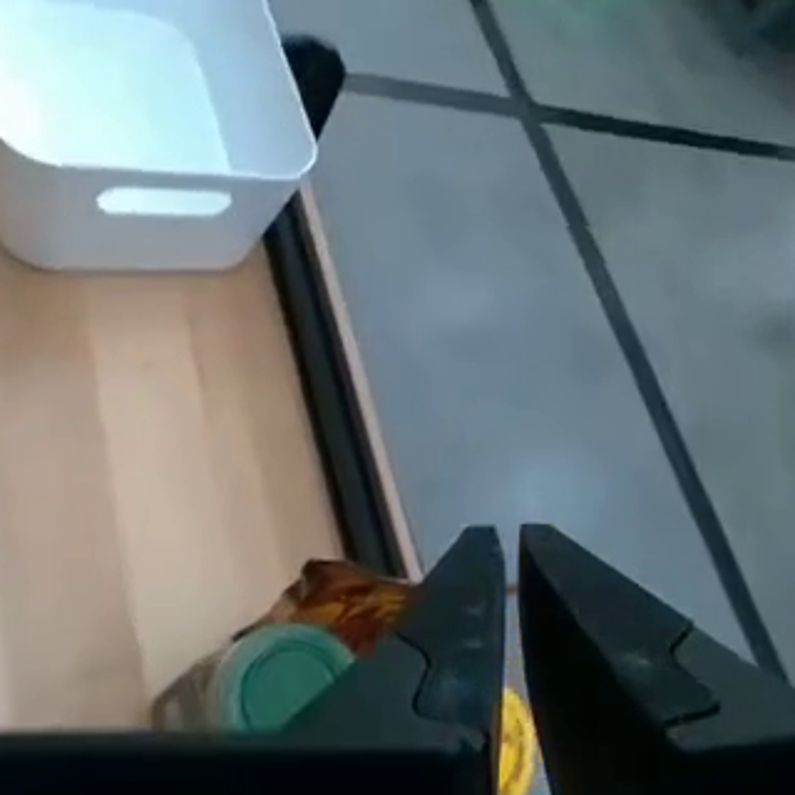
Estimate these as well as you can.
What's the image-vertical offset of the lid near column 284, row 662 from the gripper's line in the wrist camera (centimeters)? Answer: 9.3 down
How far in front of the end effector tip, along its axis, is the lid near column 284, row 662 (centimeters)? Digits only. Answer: 10.5
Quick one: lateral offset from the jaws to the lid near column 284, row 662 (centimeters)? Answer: 5.0 to the left
